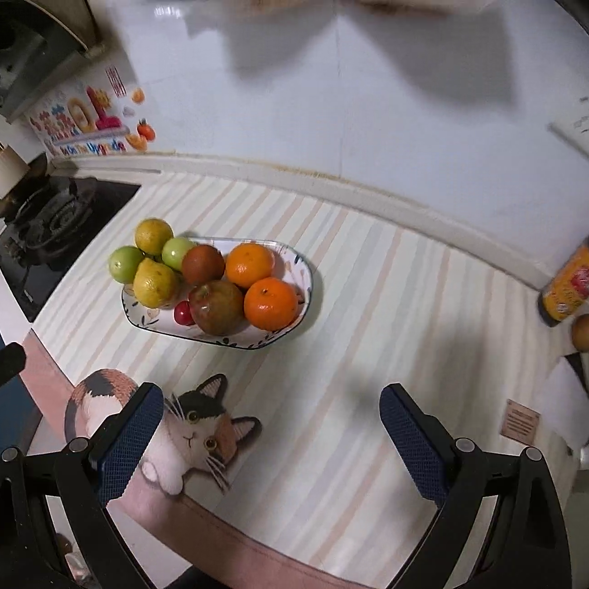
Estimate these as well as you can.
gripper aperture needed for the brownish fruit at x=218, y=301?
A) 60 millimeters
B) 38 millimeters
A
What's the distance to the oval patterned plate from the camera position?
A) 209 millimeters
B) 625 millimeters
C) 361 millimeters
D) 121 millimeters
C
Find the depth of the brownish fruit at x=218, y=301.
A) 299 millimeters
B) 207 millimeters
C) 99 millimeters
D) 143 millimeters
A
